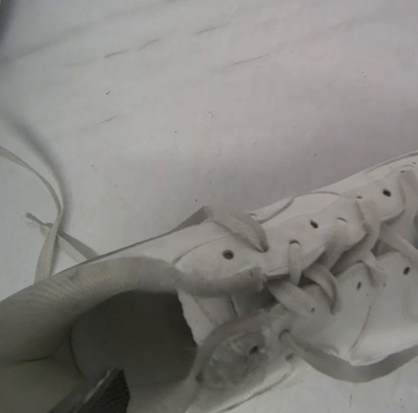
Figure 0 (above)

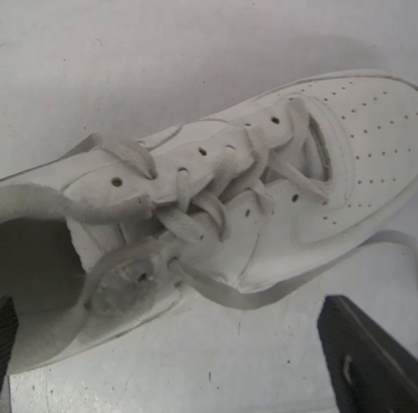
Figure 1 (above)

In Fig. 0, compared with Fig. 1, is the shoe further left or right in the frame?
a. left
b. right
b

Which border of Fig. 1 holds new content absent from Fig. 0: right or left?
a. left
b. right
b

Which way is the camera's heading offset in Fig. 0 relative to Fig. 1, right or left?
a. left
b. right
a

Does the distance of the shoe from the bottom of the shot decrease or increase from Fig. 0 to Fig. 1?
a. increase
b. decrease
a

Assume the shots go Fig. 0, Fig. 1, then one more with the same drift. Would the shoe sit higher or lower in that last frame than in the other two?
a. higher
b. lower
a

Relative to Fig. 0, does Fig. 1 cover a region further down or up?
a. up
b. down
b

